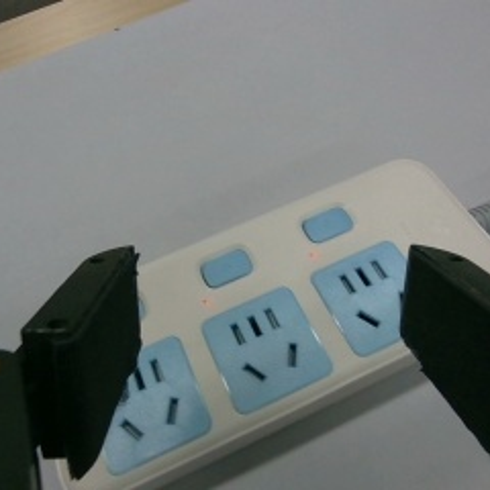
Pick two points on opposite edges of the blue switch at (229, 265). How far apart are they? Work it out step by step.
Real span ≈ 1.8 cm
Opposite edges: (202, 277), (247, 258)
Span in pixels = sqrt((247 - 202)^2 + (277 - 258)^2) = 49 px
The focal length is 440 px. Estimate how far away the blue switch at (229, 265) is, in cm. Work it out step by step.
Depth = focal length * real span / span in pixels = 440 * 1.8 / 49 = 16.2 cm
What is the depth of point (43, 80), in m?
0.278
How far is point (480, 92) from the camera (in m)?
0.239
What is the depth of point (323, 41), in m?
0.272
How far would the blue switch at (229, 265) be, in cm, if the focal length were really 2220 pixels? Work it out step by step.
Depth = focal length * real span / span in pixels = 2220 * 1.8 / 49 = 81.6 cm
